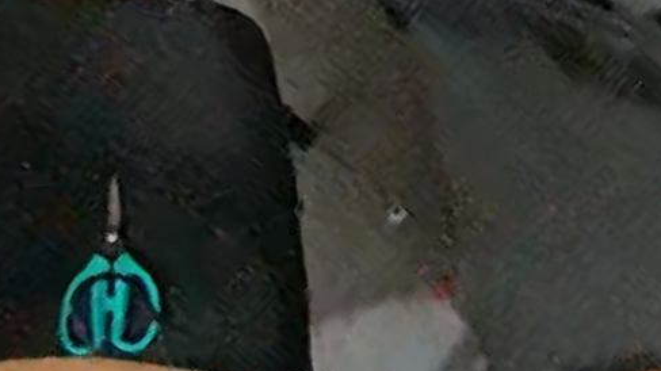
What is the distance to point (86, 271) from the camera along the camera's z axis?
899 mm

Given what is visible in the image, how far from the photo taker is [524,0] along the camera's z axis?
523mm

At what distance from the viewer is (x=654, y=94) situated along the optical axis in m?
0.519

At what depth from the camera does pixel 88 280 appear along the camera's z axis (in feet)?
2.912

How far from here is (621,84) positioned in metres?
0.521

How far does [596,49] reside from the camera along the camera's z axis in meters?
0.519

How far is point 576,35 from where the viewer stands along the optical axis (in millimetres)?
517
